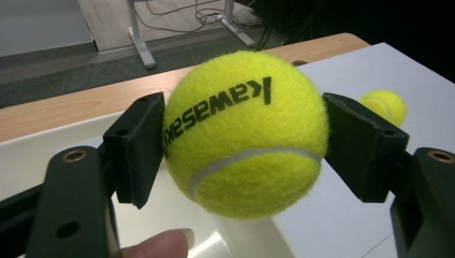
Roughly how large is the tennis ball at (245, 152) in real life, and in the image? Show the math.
Physical size ~ 6.6 cm
Edges: (245, 51), (245, 217)
Apparent size = 217 - 51 = 166 px
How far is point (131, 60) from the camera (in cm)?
158.5
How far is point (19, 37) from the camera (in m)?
1.490
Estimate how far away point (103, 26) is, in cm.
183.9
